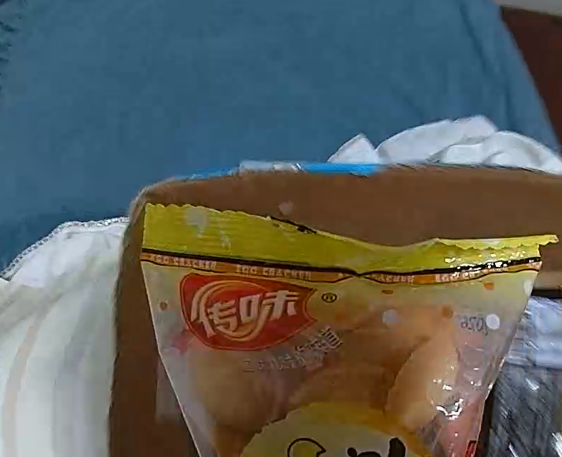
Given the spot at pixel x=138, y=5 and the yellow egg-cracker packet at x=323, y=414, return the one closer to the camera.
the yellow egg-cracker packet at x=323, y=414

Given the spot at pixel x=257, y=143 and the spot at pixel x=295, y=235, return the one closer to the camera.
the spot at pixel x=295, y=235

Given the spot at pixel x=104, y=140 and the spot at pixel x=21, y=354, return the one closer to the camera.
the spot at pixel x=21, y=354

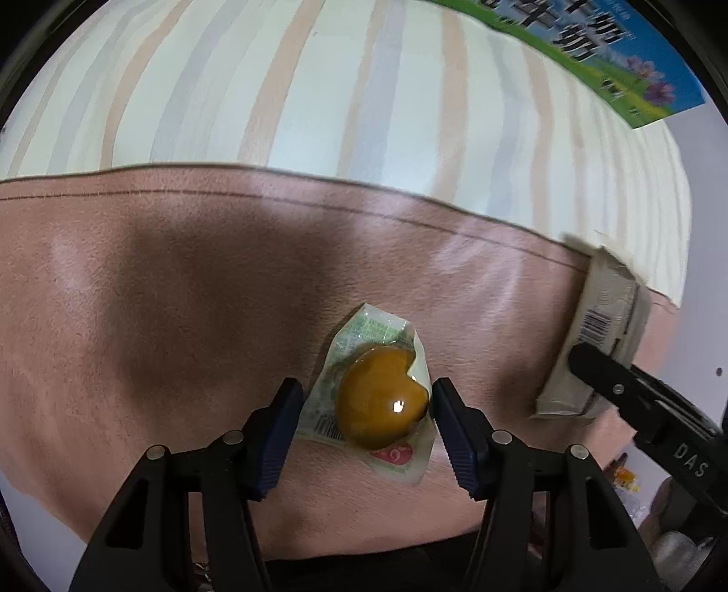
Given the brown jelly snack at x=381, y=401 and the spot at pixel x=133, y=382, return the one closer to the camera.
the brown jelly snack at x=381, y=401

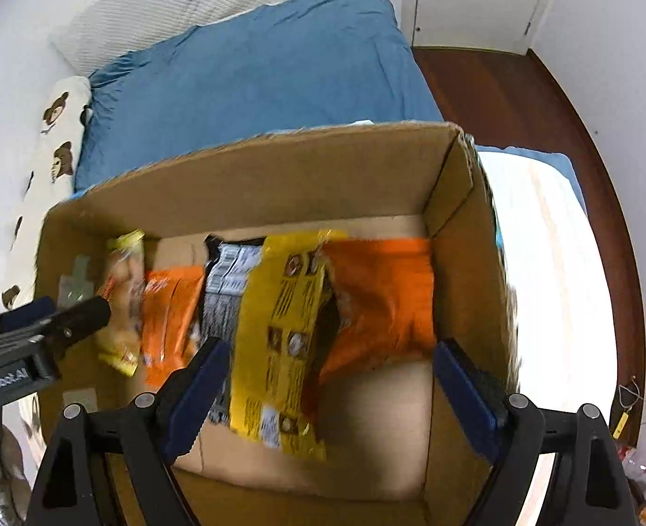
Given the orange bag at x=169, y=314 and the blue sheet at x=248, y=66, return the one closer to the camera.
the orange bag

